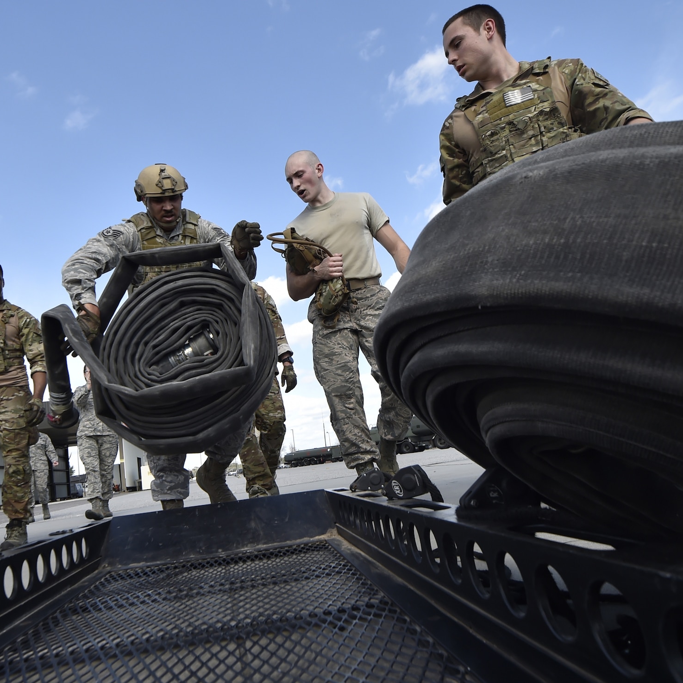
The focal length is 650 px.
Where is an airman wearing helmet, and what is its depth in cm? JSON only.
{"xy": [157, 236], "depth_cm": 314.3}
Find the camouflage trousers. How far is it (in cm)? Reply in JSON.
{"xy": [347, 379], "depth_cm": 348.1}
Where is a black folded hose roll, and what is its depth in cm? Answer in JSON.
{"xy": [180, 338], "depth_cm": 237.9}
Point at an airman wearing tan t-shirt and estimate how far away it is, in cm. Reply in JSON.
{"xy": [354, 316], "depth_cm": 355.5}
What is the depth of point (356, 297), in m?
3.574
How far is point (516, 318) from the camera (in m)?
1.069
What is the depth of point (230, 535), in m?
2.307
